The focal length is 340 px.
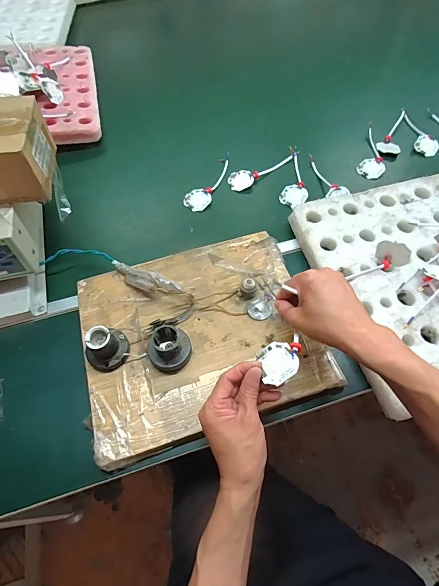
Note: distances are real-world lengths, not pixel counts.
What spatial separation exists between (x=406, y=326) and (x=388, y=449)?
814 mm

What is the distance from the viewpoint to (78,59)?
2.763 ft

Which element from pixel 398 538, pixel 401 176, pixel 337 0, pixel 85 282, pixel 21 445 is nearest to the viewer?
pixel 21 445

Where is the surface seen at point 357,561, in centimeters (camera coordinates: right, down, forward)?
(19.4, 37.6, 47.5)

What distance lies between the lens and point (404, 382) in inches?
13.19

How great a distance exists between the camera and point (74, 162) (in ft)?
2.448

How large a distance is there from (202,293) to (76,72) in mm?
681

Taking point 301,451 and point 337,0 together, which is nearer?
point 301,451

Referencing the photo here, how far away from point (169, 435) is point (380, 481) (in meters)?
0.941

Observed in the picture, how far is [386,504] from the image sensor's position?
1025 mm

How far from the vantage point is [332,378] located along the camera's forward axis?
458 mm

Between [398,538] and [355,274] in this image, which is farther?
[398,538]

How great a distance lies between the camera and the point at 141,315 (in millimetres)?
507

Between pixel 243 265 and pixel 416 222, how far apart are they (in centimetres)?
30.4

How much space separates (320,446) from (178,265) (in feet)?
2.875

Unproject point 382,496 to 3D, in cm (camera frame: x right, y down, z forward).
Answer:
(49.9, 62.3, 103.8)

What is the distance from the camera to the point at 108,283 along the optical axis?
53.2 cm

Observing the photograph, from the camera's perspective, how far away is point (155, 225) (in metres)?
0.630

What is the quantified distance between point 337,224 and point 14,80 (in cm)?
72.3

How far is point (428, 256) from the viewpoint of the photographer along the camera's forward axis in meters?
0.547

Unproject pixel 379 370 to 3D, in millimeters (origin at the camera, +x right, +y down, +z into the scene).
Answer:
(163, 79, 344)

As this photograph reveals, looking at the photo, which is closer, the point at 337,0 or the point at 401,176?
the point at 401,176

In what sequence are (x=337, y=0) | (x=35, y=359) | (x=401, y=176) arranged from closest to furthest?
(x=35, y=359) < (x=401, y=176) < (x=337, y=0)
